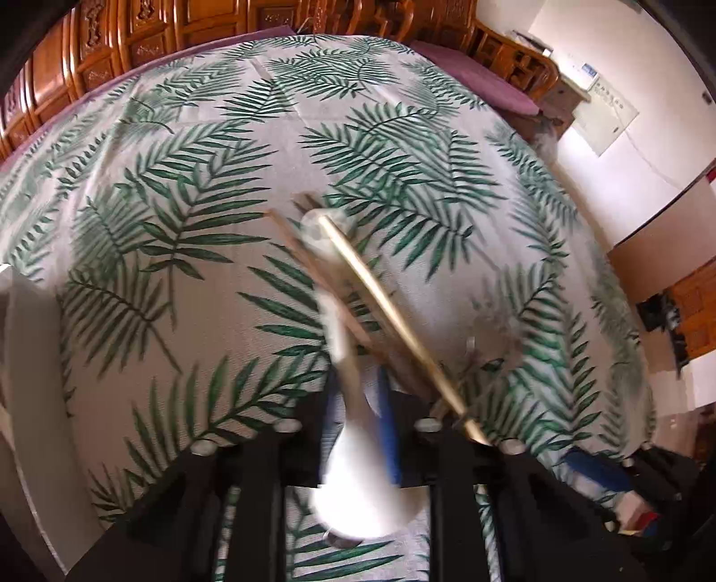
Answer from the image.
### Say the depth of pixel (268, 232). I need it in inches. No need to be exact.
6 in

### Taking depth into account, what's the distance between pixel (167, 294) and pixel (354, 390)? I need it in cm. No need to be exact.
11 cm

